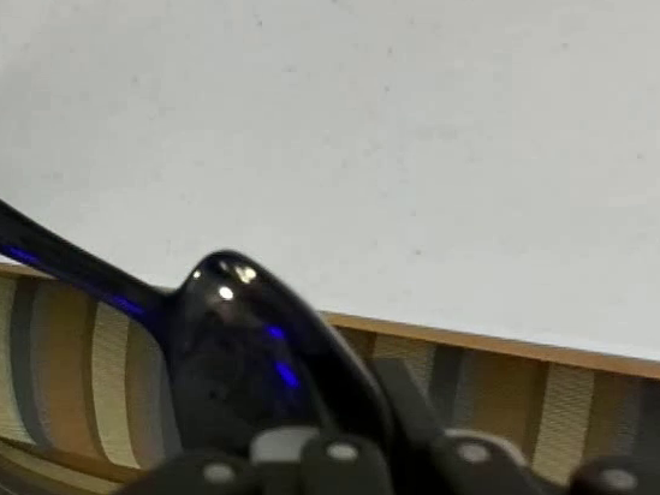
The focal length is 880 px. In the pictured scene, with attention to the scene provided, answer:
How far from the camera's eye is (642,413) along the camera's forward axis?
0.36 meters

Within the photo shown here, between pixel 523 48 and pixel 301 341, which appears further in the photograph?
pixel 523 48

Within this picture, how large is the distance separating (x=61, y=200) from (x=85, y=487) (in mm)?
447

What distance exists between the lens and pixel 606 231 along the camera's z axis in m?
0.28

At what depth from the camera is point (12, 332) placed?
1.362ft

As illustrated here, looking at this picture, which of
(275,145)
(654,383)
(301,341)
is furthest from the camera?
(654,383)

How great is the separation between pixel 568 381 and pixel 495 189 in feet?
0.38

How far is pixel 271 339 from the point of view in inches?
6.54

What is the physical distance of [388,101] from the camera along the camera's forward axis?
0.28 metres

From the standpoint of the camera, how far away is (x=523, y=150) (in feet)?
0.91

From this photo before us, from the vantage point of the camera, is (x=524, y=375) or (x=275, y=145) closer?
(x=275, y=145)

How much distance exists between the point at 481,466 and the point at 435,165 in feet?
0.55

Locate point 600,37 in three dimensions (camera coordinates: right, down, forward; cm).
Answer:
(7.3, -5.7, 26.1)

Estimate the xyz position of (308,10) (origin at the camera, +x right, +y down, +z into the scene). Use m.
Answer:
(-0.007, -0.071, 0.272)

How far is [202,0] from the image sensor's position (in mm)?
277

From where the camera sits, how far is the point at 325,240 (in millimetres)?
302

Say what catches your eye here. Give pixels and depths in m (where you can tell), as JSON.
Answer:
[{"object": "black spoon", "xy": [227, 356]}, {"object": "white table", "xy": [422, 119], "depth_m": 0.279}, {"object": "striped armchair", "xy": [37, 361], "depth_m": 0.416}]

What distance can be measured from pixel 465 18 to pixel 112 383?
24.1 centimetres
